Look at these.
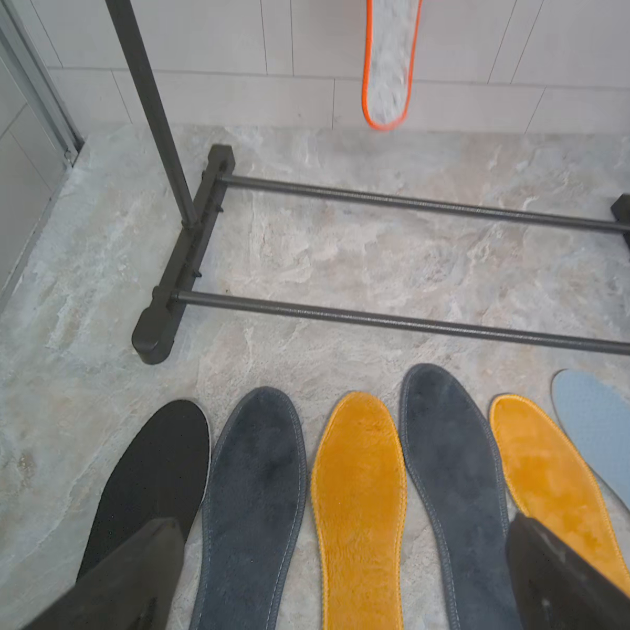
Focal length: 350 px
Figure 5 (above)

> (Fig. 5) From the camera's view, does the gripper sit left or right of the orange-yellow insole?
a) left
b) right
a
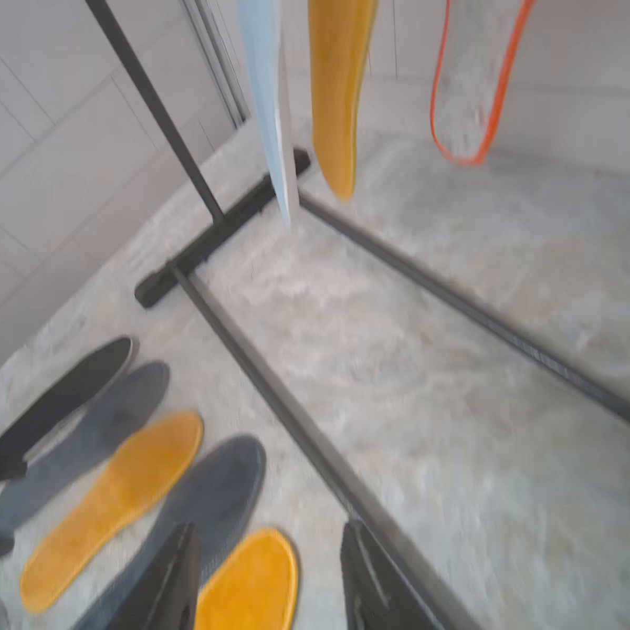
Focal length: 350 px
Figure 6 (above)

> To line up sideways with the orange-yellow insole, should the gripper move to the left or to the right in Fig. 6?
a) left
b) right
a
